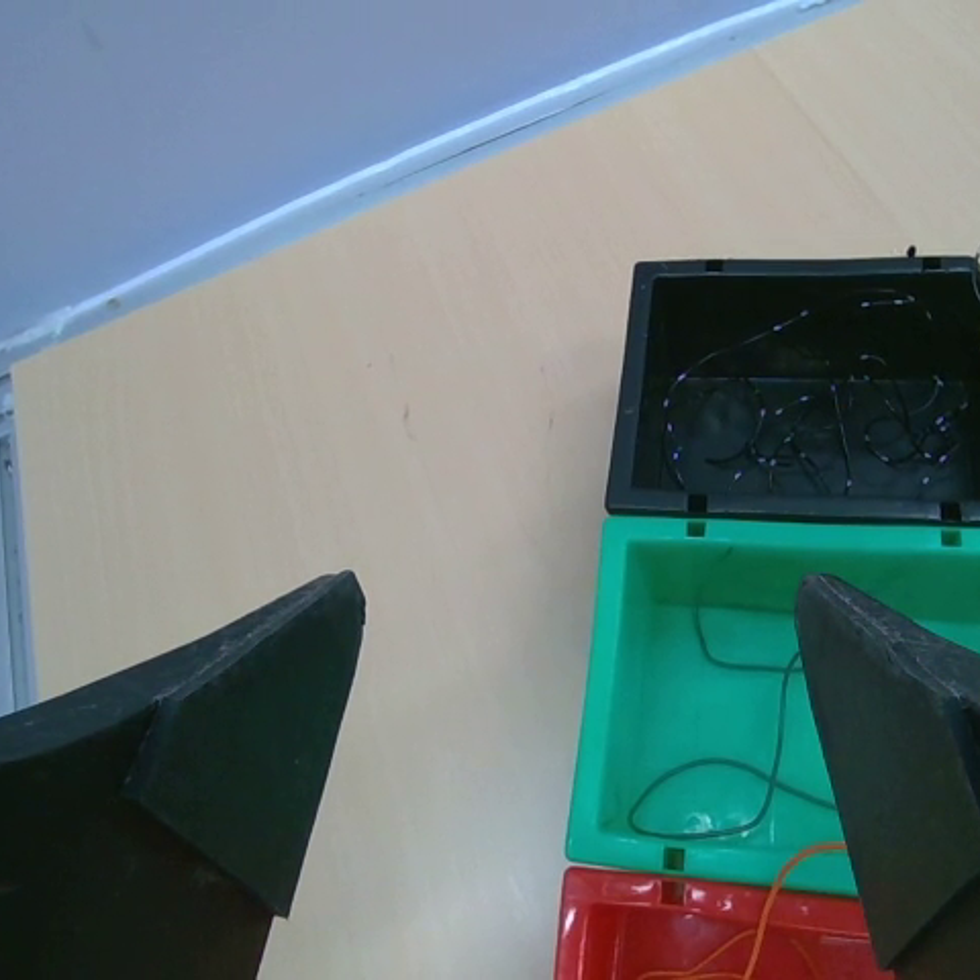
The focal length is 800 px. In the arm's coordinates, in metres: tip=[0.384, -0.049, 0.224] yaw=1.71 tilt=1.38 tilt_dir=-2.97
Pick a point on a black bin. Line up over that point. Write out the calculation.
Black bin: at (854, 388)
Spot straight below the gripper: (675, 771)
Error right in the picture ≈ 0.096 m
Error up in the picture ≈ 0.176 m
Picture right, in the arm's axes = (cos(yaw), sin(yaw)) = (cos(1.71), sin(1.71)) = (-0.139, 0.990)
Picture up, in the arm's axes = (-sin(yaw), cos(yaw)) = (-0.990, -0.139)
Move = error right · picture right + error up · picture up = 0.096 · (-0.139, 0.990) + 0.176 · (-0.990, -0.139) = (-0.188, 0.071) m
Goal = tip + move = (0.384, -0.049) + (-0.188, 0.071) = (0.196, 0.022) m
Length of the move = √((-0.188)² + 0.071²) = 0.201 m
Already lined up (within 0.02 m)? 0.201 ≥ 0.02, so no
